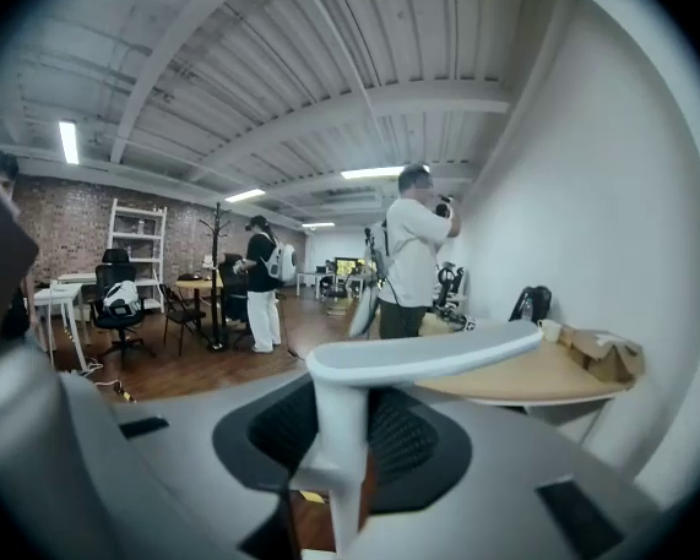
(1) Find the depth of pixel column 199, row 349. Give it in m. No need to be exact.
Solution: Roughly 1.76 meters.
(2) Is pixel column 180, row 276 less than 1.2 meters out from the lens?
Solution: No.
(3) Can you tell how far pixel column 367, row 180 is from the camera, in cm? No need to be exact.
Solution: Roughly 342 centimeters.
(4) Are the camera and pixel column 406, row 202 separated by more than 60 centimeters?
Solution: Yes.
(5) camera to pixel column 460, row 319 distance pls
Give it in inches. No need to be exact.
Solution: Roughly 41 inches.
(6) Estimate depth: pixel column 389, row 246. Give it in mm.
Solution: Roughly 1112 millimeters.
